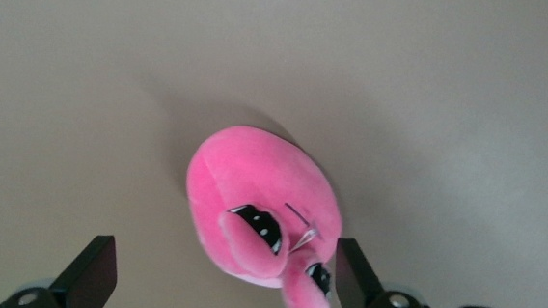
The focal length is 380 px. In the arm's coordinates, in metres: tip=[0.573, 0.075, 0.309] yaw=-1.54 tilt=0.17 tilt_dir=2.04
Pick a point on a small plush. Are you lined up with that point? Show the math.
Small plush: at (262, 203)
Where the gripper would land: (273, 146)
Offset right in the picture: about -0.004 m
Offset up in the picture: about -0.039 m
Picture right, in the arm's axes = (cos(yaw), sin(yaw)) = (cos(-1.54), sin(-1.54)) = (0.031, -1.000)
Picture up, in the arm's axes = (-sin(yaw), cos(yaw)) = (1.000, 0.031)
Move = offset right * picture right + offset up * picture up = -0.004 * (0.031, -1.000) + (-0.039) * (1.000, 0.031) = (-0.039, 0.003) m
Goal = tip + move = (0.573, 0.075) + (-0.039, 0.003) = (0.534, 0.078) m
Distance to move = sqrt((-0.039)^2 + 0.003^2) = 0.039 m
Lined up (within 0.02 m)? 0.039 >= 0.02, so no
